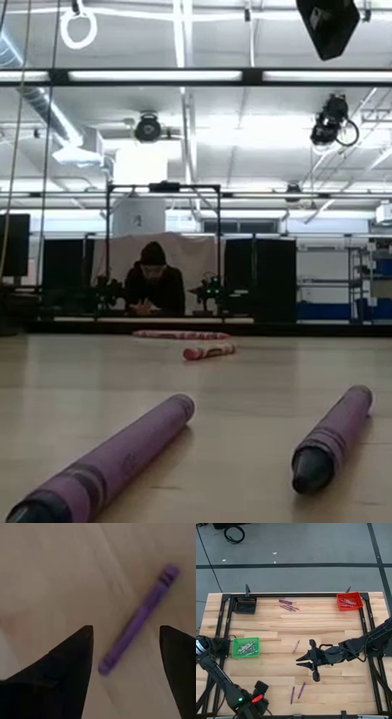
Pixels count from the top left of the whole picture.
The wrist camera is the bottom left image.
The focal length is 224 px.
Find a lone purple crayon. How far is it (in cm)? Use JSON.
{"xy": [139, 619], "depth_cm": 13.8}
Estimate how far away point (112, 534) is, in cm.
13.7
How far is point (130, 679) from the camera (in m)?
0.147
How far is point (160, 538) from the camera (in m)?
0.133
